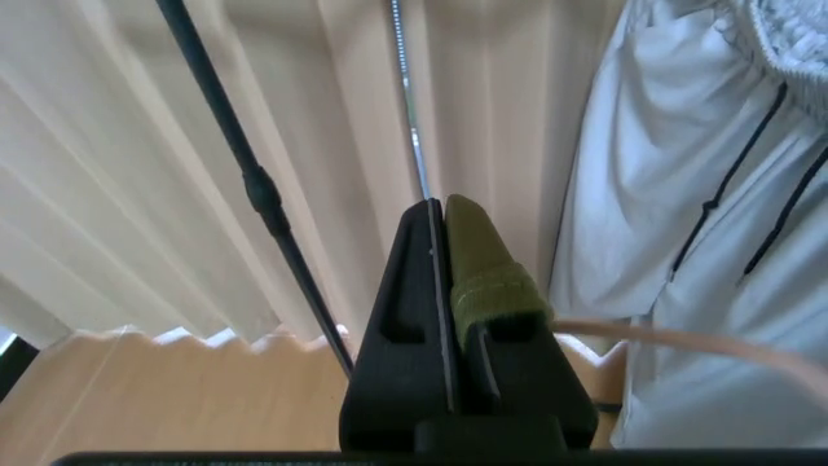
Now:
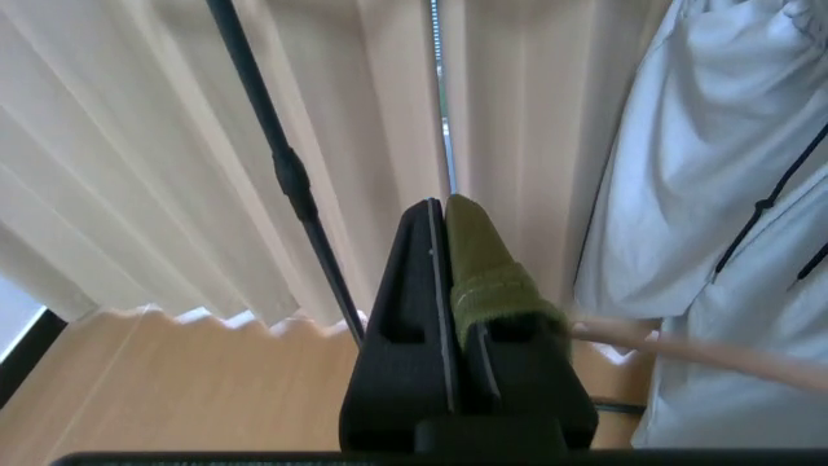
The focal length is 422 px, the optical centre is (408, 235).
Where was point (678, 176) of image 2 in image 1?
[636, 181]
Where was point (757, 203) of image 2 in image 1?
[704, 204]
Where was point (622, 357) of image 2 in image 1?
[601, 358]
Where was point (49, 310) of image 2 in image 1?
[20, 337]
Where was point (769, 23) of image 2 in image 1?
[702, 38]
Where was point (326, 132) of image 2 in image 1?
[298, 148]
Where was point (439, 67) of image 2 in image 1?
[405, 80]
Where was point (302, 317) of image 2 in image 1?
[283, 333]
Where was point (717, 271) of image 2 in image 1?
[674, 270]
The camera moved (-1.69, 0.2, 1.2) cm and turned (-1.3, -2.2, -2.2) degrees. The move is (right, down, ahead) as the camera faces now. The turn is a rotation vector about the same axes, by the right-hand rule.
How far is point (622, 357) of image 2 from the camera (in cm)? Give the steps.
Same point in image 1: (601, 358)
Lens distortion: small
With the camera's turn undone = (601, 358) rotated by (1.3, 2.2, 2.2) degrees = (615, 358)
Disparity in x = 615 - 622 = -7 px, too small to triangulate
Estimated depth ≈ 112.9 cm
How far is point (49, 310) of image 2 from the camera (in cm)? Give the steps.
Same point in image 1: (20, 337)
Lens distortion: small
With the camera's turn undone = (20, 337) rotated by (1.3, 2.2, 2.2) degrees = (47, 310)
Disparity in x = 47 - 49 = -2 px, too small to triangulate
Estimated depth ≈ 137.8 cm
